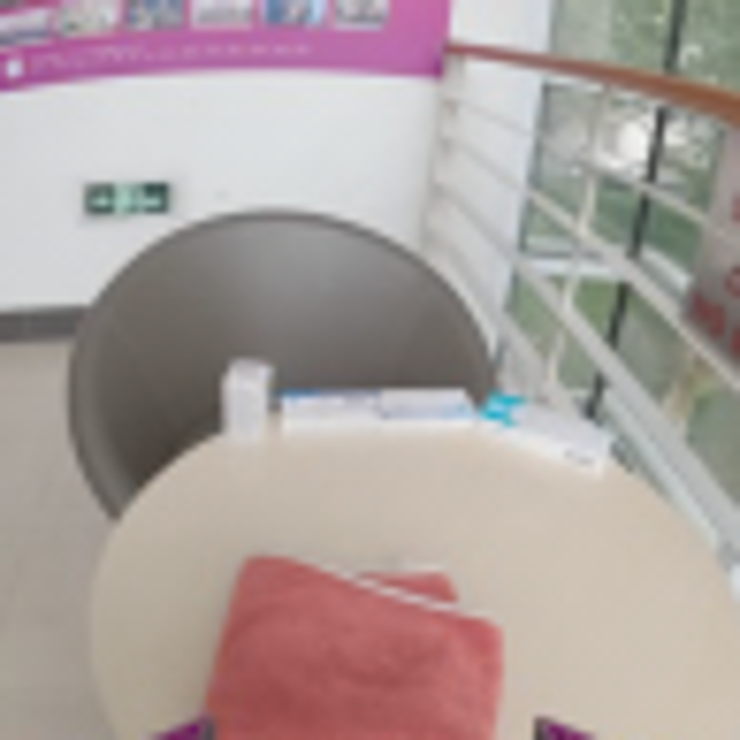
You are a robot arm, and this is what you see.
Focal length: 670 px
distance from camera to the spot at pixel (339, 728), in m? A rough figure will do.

Approximately 0.4m

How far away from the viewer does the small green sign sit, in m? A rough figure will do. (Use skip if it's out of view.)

Approximately 2.3m

